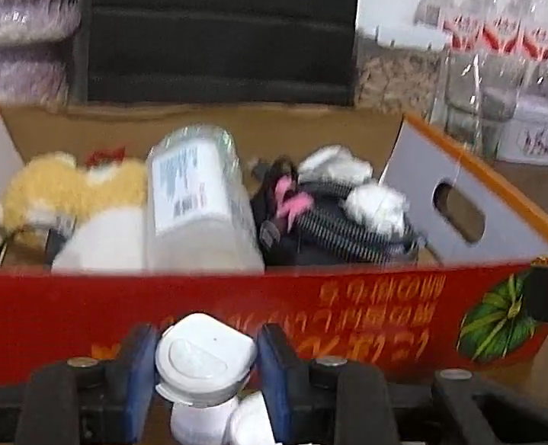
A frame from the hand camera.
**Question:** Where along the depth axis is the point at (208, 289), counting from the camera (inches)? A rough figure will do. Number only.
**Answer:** 9

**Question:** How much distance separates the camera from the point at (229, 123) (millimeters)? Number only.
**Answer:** 426

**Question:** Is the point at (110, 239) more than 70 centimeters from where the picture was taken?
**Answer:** No.

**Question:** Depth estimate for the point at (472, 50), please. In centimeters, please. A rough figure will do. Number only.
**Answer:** 62

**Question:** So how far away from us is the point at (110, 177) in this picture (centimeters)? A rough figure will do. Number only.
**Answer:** 31

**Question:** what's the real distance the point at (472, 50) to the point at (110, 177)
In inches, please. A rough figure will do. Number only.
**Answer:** 19

